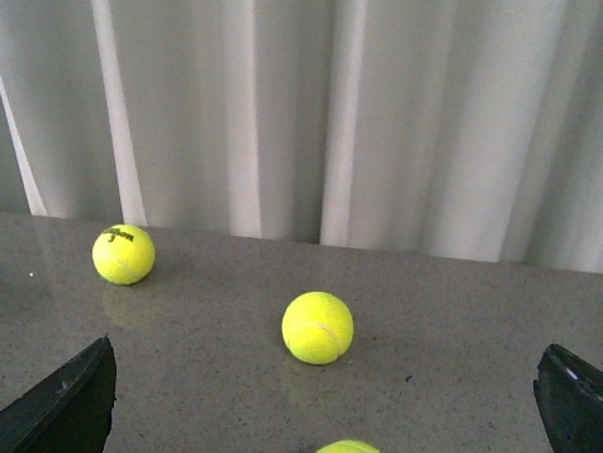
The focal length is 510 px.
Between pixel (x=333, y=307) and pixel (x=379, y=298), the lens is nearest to pixel (x=333, y=307).
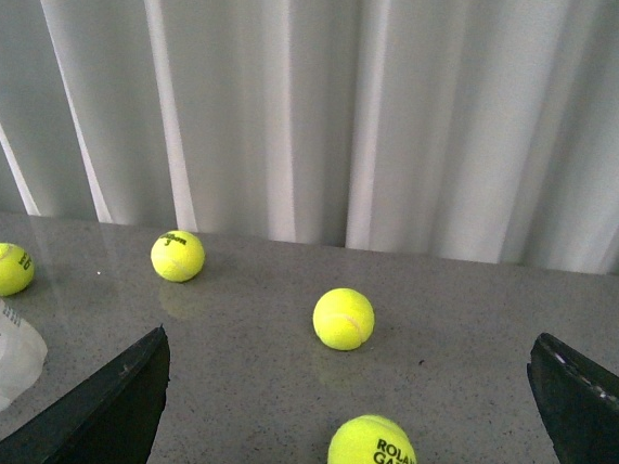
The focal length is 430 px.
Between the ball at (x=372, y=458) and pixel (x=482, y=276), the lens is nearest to the ball at (x=372, y=458).
